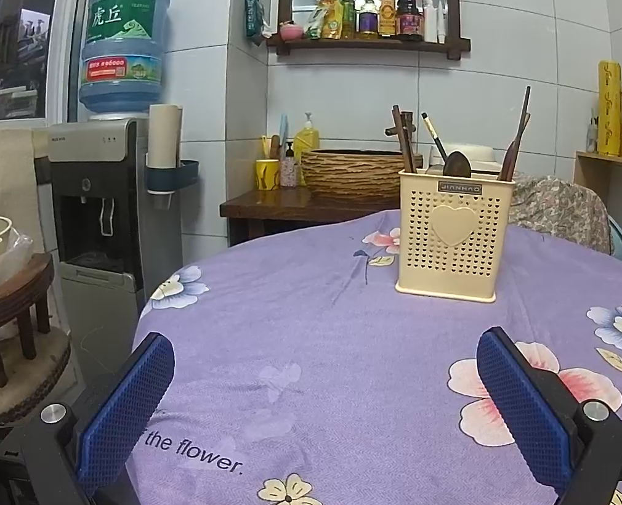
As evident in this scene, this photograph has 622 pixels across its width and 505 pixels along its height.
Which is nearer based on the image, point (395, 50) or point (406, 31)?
point (406, 31)

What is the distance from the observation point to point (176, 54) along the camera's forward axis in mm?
1013

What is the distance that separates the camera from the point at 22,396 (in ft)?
1.25

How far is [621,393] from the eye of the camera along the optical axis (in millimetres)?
235

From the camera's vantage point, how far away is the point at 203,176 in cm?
111.6

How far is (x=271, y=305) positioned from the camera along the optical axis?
43.9cm

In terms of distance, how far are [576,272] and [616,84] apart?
1.01 meters

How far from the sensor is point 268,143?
1385mm

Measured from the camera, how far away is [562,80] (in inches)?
45.38

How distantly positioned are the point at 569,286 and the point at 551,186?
1.821ft

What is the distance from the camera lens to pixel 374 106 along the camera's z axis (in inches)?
52.63

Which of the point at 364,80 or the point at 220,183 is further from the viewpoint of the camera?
the point at 364,80

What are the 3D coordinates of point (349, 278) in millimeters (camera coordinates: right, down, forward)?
(52, 35, 517)

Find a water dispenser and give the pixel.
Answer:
(101, 186)

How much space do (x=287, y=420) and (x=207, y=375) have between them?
88 millimetres

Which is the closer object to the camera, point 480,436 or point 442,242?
point 480,436

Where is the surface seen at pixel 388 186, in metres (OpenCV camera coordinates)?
(0.214, -0.181, 1.024)

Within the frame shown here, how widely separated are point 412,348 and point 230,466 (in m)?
0.21
